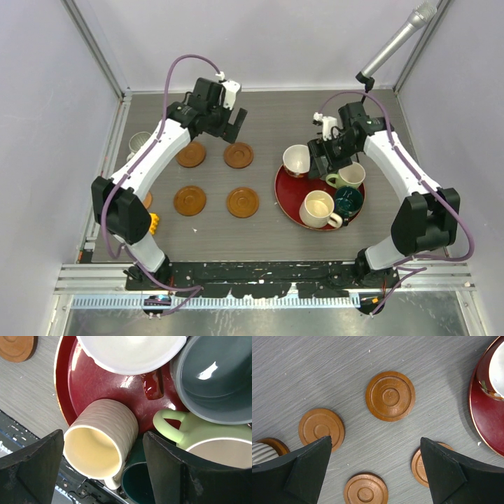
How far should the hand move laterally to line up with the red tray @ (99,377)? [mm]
That's 8 millimetres to the left.

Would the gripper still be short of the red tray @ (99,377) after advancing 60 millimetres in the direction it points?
Yes

